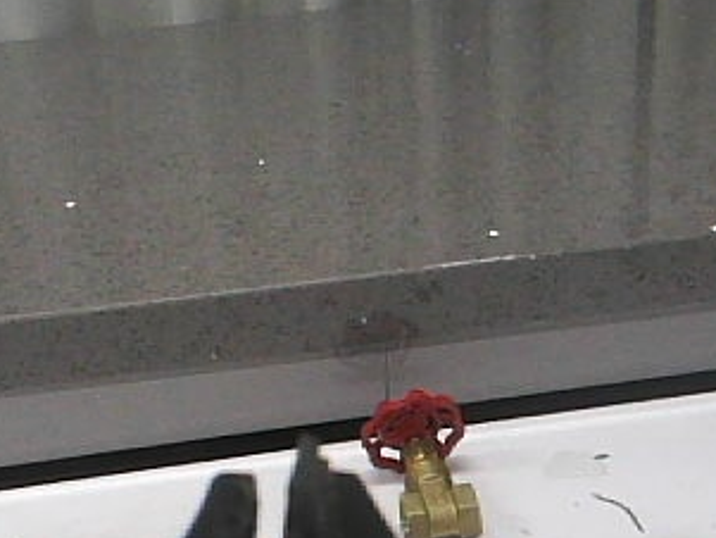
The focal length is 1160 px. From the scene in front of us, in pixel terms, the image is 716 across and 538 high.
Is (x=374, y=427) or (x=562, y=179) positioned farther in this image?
(x=562, y=179)

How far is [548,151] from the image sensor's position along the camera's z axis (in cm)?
74.1

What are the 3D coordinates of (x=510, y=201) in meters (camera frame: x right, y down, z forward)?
(0.085, -0.038, 0.664)

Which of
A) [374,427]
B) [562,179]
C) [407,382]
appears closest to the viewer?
[374,427]

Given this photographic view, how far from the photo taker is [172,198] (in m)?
0.701

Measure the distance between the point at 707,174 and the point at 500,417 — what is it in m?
0.188

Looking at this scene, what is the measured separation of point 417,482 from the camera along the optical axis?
542 millimetres

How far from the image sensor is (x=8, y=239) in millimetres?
656

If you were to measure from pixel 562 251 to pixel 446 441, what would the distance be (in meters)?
0.113

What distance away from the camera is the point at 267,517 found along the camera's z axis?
1.795ft

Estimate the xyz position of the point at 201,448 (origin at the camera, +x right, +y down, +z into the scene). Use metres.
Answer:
(-0.084, 0.096, 0.619)

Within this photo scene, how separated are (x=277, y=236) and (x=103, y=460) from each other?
15.2cm

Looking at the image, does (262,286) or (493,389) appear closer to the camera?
(262,286)

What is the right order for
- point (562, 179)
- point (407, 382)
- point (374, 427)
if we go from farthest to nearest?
point (562, 179), point (407, 382), point (374, 427)

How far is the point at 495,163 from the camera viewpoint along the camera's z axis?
724 millimetres

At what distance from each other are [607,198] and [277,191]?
0.632 ft

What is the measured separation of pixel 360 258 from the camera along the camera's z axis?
1.979 feet

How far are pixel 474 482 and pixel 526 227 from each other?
0.141 metres

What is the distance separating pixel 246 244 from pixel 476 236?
12.4cm

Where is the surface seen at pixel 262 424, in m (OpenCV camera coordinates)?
(-0.050, 0.083, 0.615)

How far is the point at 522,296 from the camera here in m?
0.604

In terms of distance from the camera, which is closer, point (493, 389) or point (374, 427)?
point (374, 427)

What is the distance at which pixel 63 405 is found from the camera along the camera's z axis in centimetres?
58.7
